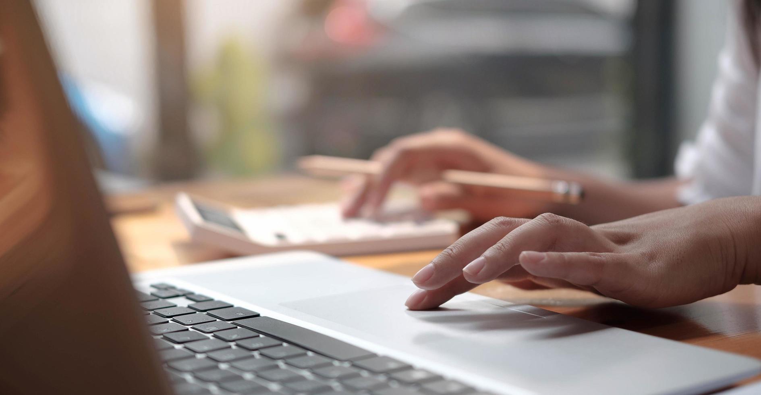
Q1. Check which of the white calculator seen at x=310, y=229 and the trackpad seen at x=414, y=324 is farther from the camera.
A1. white calculator

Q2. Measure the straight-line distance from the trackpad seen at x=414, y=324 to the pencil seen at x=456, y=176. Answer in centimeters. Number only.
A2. 35.3

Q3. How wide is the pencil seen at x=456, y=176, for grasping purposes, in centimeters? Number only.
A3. 0.8

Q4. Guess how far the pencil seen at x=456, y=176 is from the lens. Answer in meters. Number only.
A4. 0.816

